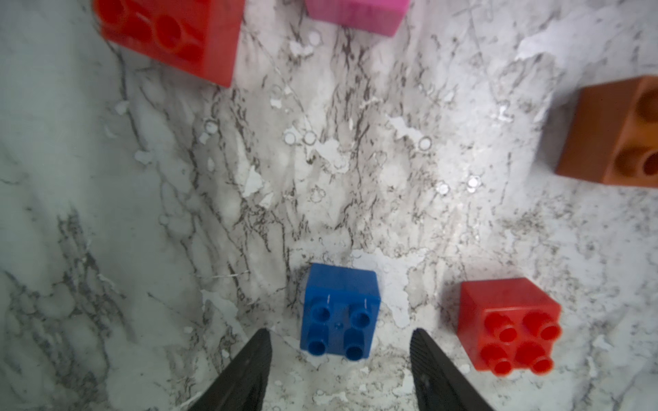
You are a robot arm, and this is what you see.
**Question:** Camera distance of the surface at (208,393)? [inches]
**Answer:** 2.6 inches

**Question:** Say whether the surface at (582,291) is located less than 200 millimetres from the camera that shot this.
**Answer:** yes

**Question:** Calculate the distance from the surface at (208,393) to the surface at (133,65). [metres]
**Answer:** 0.106 metres

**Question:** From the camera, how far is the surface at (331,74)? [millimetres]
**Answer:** 83 millimetres

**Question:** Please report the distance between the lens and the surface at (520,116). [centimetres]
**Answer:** 8.7 centimetres

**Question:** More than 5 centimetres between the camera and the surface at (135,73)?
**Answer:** yes

